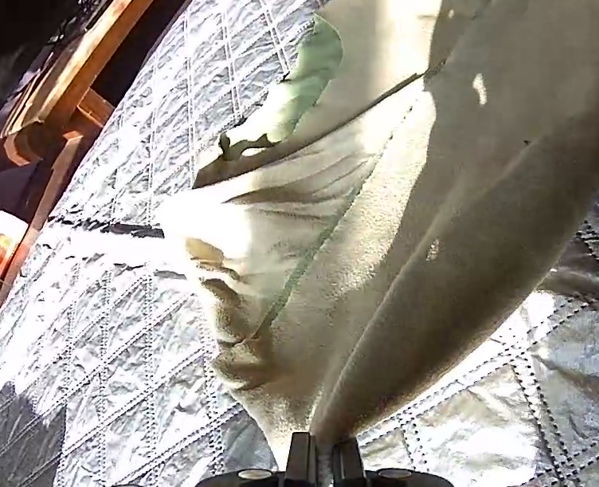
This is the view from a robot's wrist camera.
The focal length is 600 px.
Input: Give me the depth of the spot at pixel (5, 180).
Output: around 1.325 m
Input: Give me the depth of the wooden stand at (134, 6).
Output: around 1.131 m
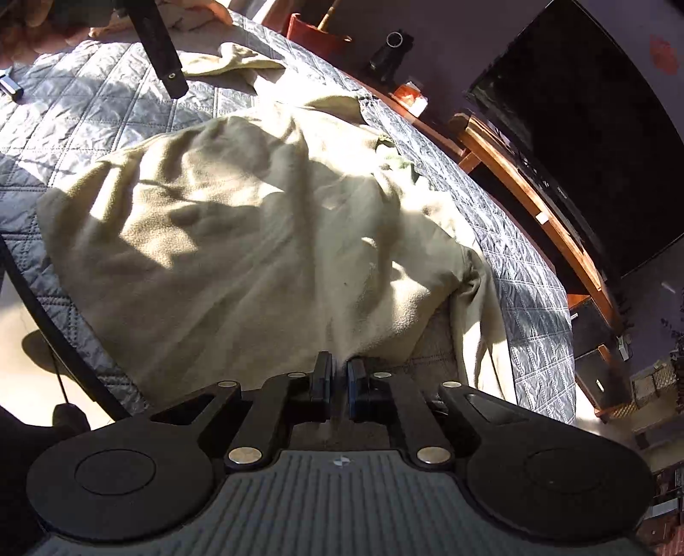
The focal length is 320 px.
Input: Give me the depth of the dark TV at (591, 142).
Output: around 0.798 m
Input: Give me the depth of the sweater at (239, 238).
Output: around 0.241 m
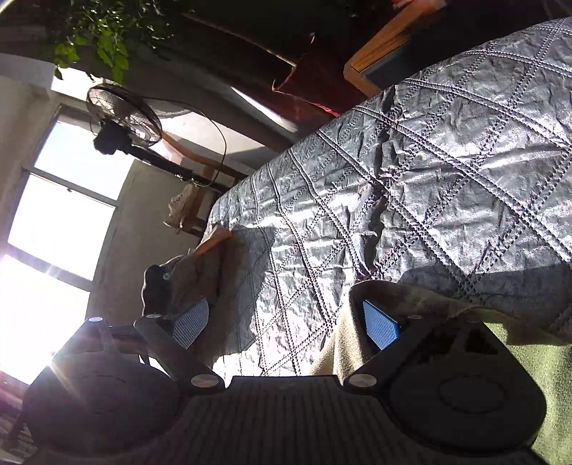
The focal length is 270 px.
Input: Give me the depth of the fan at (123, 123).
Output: around 0.900 m
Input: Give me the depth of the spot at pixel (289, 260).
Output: around 0.282 m
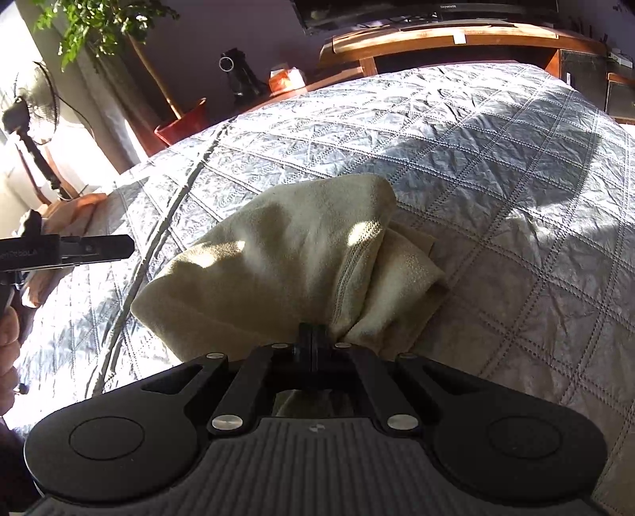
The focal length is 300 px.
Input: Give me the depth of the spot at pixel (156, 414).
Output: around 0.054 m
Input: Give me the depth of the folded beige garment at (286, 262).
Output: around 0.160 m
